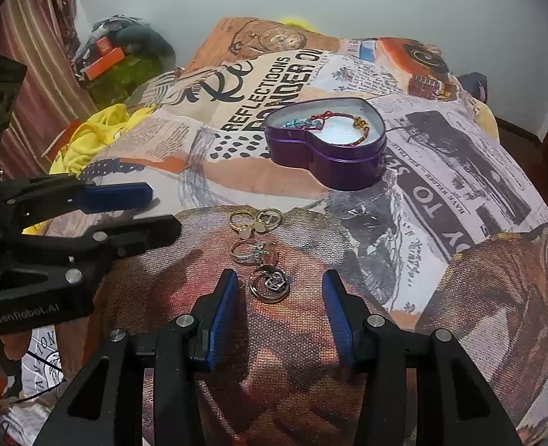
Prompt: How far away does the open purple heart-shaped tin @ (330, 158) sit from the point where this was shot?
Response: Maybe 15 centimeters.

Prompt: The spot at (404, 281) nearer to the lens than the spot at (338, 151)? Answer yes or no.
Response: Yes.

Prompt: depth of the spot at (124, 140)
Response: About 21 centimeters from the camera.

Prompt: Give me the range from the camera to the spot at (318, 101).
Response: 20 centimeters or so.

